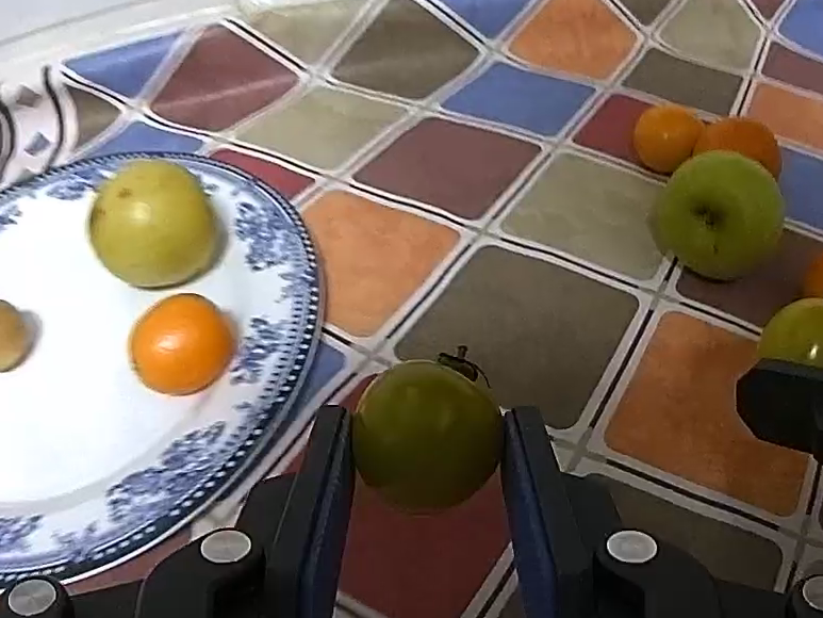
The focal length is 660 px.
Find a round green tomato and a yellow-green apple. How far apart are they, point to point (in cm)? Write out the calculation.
Round green tomato: pixel (427, 433), depth ≈ 10.8 cm
Yellow-green apple: pixel (153, 223), depth ≈ 22.1 cm
Difference across the image ≈ 10.6 cm
Depth difference = 22.1 − 10.8 = 11.3 cm
Distance = √(difference across the image² + depth difference²) = √(10.6² + 11.3²) = 15.5 cm
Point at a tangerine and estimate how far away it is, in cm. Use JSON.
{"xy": [182, 345], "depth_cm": 19.5}
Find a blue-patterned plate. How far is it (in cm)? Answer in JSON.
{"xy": [265, 217], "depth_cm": 26.1}
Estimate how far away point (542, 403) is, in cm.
20.4
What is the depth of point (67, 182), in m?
0.291
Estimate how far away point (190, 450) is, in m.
0.182
